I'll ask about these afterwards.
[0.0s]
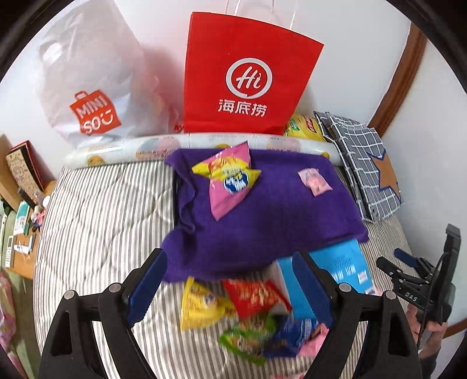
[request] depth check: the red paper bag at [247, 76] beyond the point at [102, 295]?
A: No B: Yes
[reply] B: Yes
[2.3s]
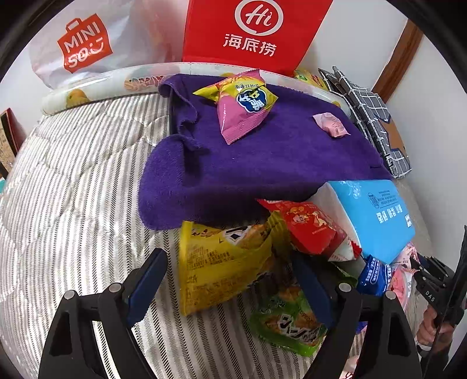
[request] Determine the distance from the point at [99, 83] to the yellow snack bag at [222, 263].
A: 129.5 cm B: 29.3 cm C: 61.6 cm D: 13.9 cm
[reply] B: 29.3 cm
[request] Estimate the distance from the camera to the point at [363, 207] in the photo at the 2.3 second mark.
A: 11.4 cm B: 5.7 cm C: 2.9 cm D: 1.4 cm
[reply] A: 11.4 cm
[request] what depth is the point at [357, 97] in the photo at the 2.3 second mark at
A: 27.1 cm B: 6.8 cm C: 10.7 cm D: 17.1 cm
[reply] A: 27.1 cm
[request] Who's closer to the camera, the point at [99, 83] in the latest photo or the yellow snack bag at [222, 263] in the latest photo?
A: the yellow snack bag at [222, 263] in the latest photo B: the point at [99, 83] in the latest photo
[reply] A: the yellow snack bag at [222, 263] in the latest photo
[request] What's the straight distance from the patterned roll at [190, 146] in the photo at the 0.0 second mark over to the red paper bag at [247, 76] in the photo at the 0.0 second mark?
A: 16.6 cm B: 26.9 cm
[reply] A: 16.6 cm
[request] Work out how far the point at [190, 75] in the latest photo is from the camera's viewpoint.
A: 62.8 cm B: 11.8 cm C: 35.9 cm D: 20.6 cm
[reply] D: 20.6 cm
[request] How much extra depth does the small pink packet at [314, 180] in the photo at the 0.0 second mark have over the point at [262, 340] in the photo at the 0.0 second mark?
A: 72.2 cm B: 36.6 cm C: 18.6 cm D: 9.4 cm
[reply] C: 18.6 cm
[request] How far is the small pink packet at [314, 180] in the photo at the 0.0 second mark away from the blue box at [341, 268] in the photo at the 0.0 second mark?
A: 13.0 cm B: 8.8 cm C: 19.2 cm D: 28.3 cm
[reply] C: 19.2 cm
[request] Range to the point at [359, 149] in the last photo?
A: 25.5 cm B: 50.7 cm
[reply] A: 25.5 cm
